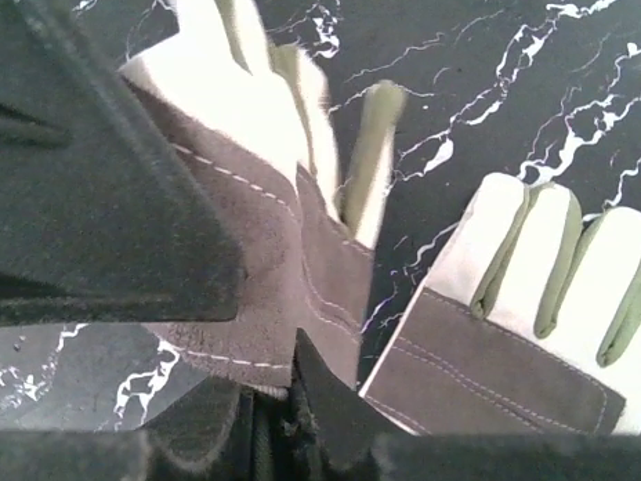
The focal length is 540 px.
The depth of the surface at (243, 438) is 0.074 metres.
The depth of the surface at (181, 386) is 0.285 metres.
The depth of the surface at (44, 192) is 0.065 metres.
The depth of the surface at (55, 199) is 0.066 metres.
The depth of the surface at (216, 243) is 0.081 metres.
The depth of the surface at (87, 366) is 0.285 metres.
